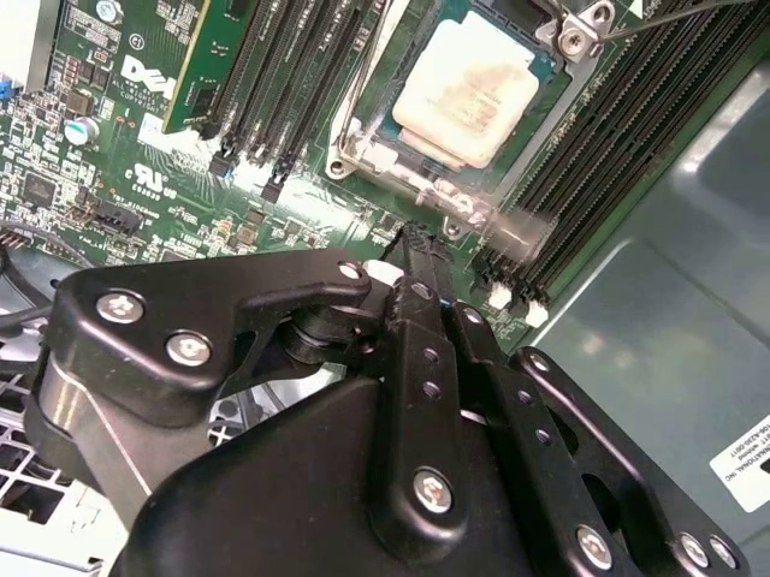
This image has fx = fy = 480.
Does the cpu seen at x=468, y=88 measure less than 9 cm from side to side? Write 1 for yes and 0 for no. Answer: 1
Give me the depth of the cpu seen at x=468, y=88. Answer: 16.9 cm
